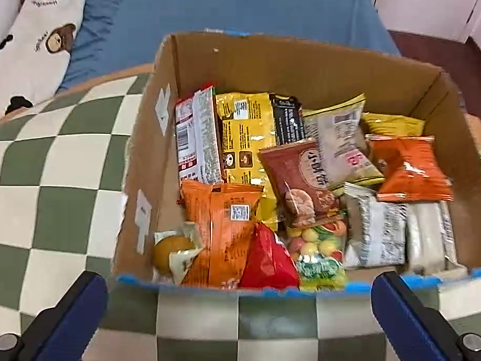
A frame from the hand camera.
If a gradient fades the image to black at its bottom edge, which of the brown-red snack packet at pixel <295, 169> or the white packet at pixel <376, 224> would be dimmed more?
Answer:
The white packet
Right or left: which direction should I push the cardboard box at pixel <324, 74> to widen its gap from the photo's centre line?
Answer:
Right
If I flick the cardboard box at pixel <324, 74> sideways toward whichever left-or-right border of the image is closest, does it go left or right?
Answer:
Right
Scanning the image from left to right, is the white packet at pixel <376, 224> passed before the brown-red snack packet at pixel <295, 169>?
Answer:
No
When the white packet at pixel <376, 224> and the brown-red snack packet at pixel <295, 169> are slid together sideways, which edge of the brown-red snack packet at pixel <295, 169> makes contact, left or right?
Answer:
Right
